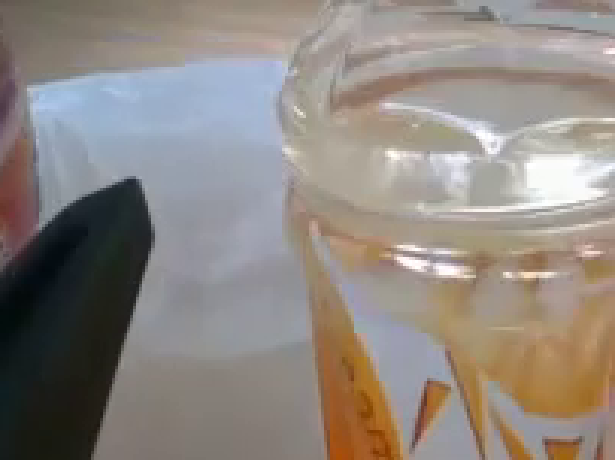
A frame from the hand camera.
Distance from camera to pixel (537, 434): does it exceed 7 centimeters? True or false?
true

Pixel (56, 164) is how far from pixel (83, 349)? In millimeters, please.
194 millimeters

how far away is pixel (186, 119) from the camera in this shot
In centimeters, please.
29.1 centimeters

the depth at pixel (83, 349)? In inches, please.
4.3 inches

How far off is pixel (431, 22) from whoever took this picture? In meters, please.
0.139 meters

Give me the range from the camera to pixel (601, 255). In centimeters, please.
13.6 centimeters

